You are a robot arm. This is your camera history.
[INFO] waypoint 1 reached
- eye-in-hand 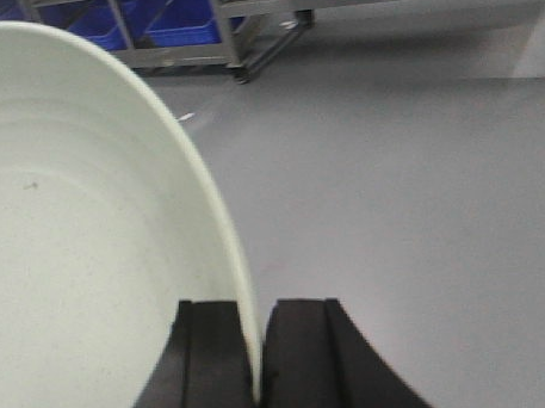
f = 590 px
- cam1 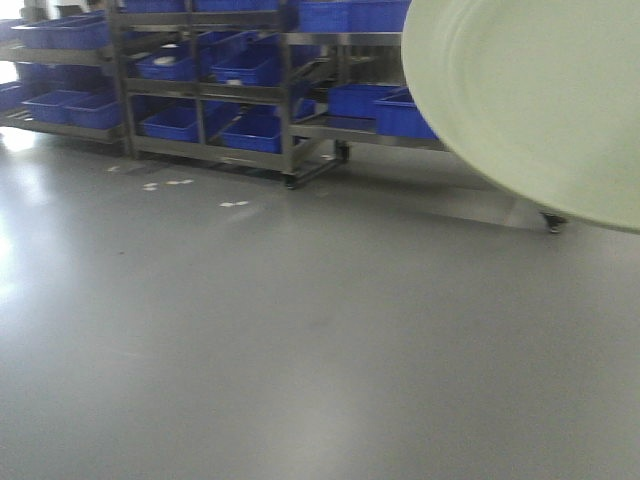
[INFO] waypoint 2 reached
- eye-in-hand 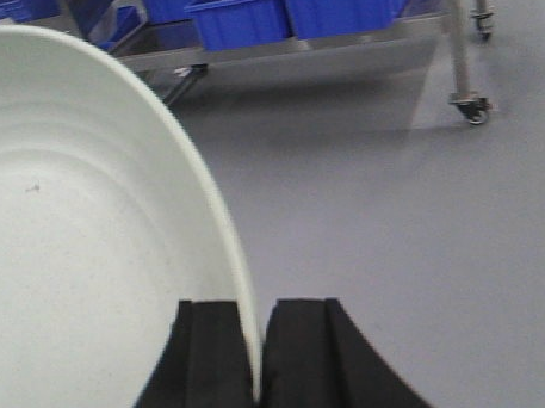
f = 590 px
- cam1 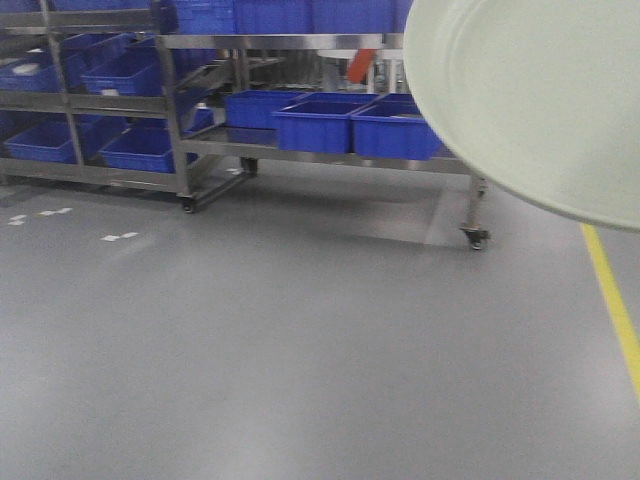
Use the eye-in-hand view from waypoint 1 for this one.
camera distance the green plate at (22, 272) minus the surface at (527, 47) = -2.12 meters
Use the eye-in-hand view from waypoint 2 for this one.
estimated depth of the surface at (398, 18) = 1.84 meters
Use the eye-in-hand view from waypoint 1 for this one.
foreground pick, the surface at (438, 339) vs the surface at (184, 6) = the surface at (438, 339)
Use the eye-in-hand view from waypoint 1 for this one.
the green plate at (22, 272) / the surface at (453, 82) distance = 2.25 meters
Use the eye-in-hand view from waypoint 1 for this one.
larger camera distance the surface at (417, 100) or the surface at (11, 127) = the surface at (417, 100)
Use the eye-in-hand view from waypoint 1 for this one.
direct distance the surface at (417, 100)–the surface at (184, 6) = 1.56 meters
